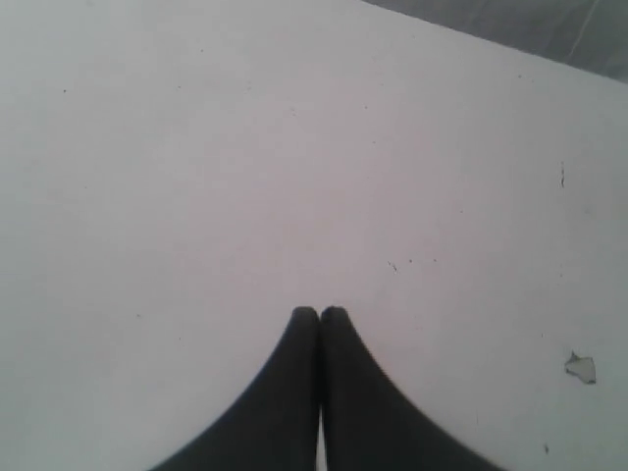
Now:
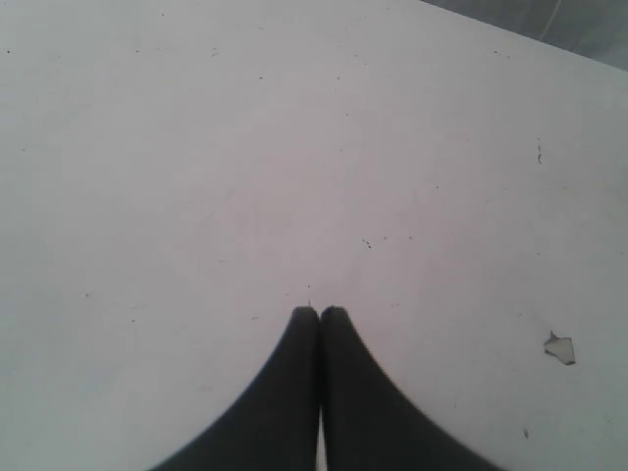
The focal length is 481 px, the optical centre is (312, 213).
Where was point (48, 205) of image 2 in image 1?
[102, 231]
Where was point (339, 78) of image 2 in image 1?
[364, 106]
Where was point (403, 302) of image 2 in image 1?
[426, 322]
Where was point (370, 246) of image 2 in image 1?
[394, 268]
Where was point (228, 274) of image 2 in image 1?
[262, 294]
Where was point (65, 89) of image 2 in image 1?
[115, 125]
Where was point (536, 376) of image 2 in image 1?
[556, 394]
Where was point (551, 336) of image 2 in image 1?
[573, 356]
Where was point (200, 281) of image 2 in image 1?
[237, 300]
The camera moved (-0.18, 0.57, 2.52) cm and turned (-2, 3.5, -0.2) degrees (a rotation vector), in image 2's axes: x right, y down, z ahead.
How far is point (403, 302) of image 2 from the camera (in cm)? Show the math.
Same point in image 1: (426, 322)
Lens distortion: small
Without the rotation = (426, 322) rotated by (2, -3.5, 0.2) degrees = (394, 304)
Disparity in x = 394 - 403 = -9 px, too small to triangulate
Depth by eye ≈ 31.8 cm
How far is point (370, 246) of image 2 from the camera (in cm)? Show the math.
Same point in image 1: (394, 268)
Lens distortion: small
Without the rotation = (394, 268) rotated by (2, -3.5, 0.2) degrees = (364, 251)
Disparity in x = 364 - 370 = -6 px, too small to triangulate
Depth by eye ≈ 34.5 cm
